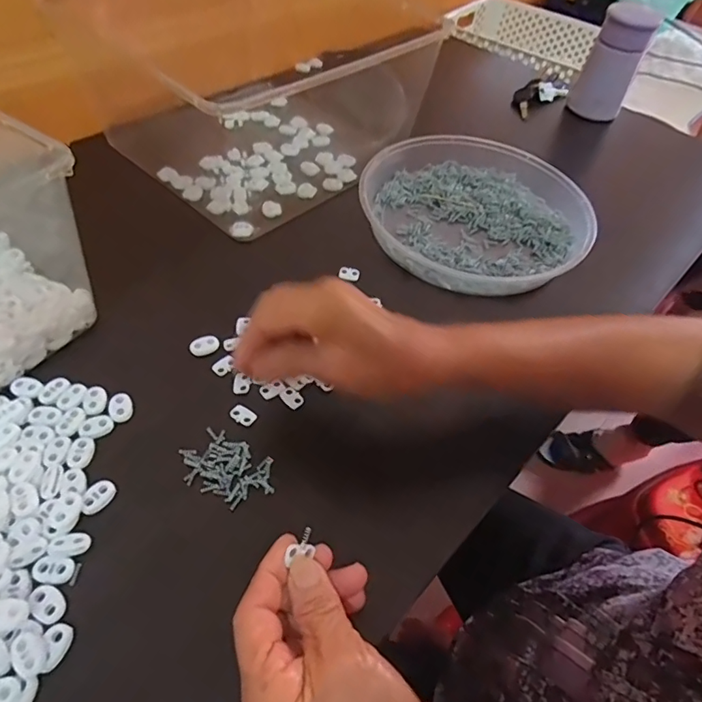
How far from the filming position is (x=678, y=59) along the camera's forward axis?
1.109m

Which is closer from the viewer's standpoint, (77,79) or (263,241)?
(263,241)

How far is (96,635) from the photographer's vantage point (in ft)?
1.099

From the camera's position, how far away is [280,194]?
1.725 ft

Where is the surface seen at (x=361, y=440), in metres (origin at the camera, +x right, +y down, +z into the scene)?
(0.009, 0.075, 0.407)

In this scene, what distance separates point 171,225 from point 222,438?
259 millimetres

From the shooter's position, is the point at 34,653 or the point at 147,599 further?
the point at 147,599

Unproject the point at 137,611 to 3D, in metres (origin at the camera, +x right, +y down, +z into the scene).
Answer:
(-0.160, 0.196, 0.365)

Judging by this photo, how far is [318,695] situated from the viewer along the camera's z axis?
0.667 feet

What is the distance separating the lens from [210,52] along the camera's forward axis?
25.85 inches

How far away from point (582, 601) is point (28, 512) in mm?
381

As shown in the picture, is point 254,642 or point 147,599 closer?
point 254,642

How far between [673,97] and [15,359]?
52.47 inches

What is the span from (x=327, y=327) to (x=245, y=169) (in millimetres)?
358

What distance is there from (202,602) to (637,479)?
34.56 inches

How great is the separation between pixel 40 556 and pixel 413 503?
258 mm

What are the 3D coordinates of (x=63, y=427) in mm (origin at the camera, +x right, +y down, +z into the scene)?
(-201, 53, 338)

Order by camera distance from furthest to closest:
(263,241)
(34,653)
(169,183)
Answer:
1. (169,183)
2. (263,241)
3. (34,653)

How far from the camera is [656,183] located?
2.464ft

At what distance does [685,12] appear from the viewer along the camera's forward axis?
136.6 centimetres

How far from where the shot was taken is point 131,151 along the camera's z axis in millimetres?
560

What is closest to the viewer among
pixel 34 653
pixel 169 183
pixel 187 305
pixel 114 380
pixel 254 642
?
pixel 254 642

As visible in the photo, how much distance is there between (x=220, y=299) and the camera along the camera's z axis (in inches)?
16.80
